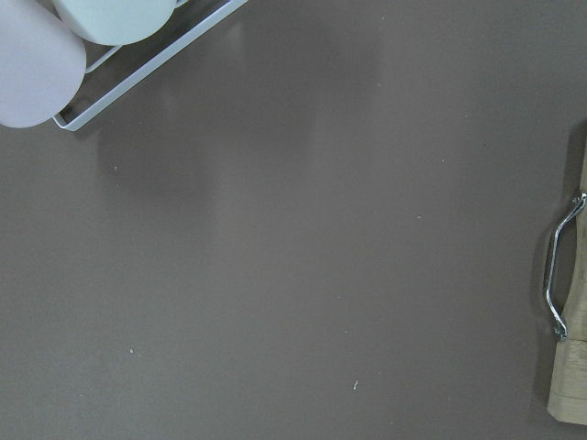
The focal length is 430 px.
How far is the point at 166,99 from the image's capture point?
0.349 m

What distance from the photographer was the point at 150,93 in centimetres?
34.9

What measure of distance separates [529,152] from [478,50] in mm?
90

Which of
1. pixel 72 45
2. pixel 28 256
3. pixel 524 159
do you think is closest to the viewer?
pixel 72 45

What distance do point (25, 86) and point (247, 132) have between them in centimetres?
15.5

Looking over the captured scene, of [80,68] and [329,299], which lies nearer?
[80,68]

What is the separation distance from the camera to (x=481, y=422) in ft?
1.128

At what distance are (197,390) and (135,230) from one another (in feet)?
0.466

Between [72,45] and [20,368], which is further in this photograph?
[20,368]

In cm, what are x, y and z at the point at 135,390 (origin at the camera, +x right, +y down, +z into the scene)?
(-13.3, 14.1, 35.7)

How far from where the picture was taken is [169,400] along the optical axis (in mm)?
355

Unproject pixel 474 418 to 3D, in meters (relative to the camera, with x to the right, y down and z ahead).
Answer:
(0.146, 0.159, 0.344)

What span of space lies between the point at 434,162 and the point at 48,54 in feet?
0.901

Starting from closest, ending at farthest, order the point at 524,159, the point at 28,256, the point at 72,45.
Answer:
the point at 72,45, the point at 524,159, the point at 28,256

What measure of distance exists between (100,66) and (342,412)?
34.6 cm

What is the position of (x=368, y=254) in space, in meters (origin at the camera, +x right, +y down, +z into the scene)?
(0.060, 0.026, 0.344)

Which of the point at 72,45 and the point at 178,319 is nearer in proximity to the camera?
the point at 72,45

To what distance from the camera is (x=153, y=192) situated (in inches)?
13.83

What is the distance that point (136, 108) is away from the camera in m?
0.350

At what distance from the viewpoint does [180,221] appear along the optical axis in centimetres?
35.1

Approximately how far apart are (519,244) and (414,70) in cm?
16.2

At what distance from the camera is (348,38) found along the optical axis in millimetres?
340

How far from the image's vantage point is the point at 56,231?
1.168 feet
